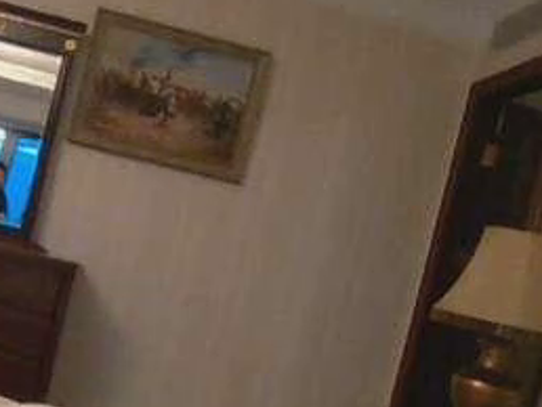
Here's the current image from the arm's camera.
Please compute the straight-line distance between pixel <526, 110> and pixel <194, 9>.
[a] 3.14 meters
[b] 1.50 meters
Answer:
[b]
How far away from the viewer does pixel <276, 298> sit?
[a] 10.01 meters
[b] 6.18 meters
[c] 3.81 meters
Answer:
[c]
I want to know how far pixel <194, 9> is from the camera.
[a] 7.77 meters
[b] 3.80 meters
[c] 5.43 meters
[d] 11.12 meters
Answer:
[b]
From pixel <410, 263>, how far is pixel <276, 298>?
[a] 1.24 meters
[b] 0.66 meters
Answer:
[b]
